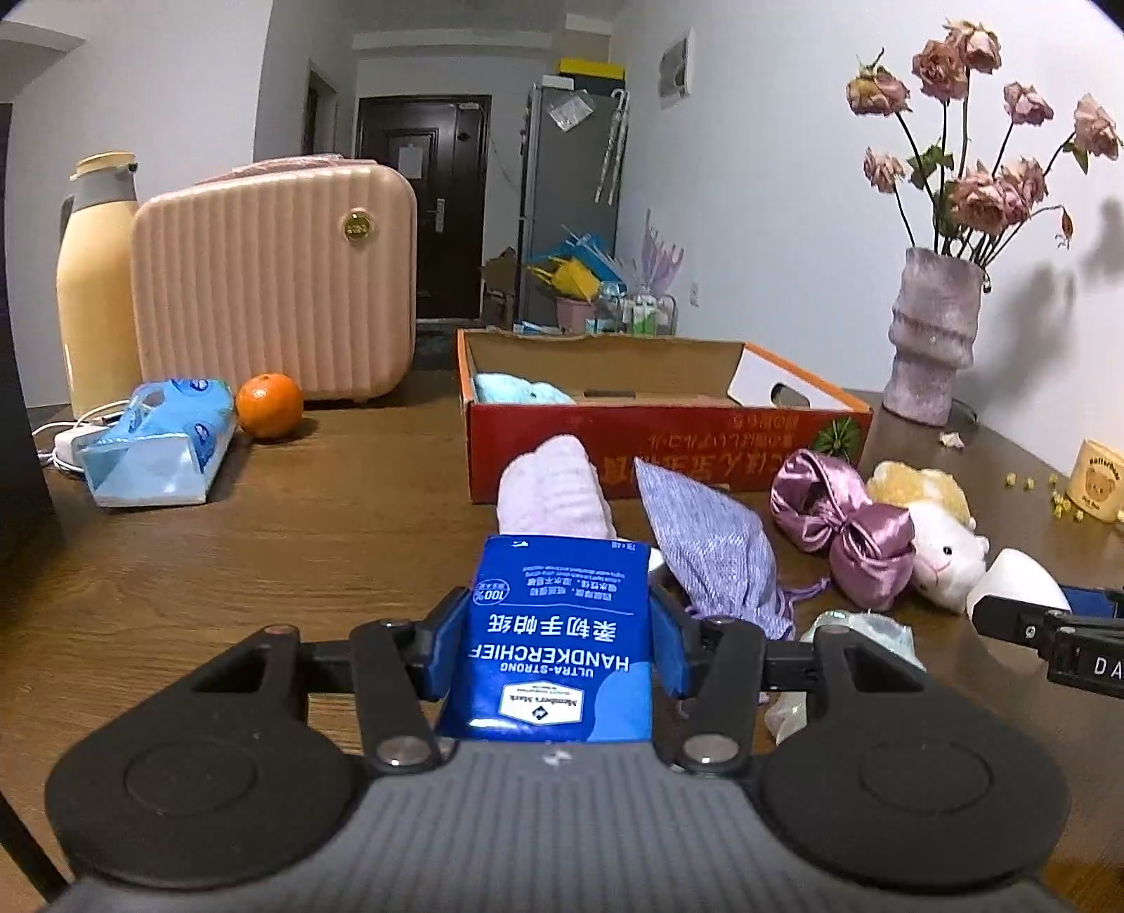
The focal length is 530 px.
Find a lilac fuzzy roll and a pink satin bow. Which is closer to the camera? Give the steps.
Lilac fuzzy roll: at (555, 484), depth ≈ 26.0 cm
Pink satin bow: at (843, 527), depth ≈ 29.1 cm
Comparison: 26.0 < 29.1
Closer to the camera: lilac fuzzy roll
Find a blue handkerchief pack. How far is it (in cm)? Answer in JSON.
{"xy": [558, 632], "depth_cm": 13.0}
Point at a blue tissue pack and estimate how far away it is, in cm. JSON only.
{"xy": [158, 442], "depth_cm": 28.4}
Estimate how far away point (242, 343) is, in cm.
43.4
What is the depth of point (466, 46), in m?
3.45
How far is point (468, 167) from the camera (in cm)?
408.2
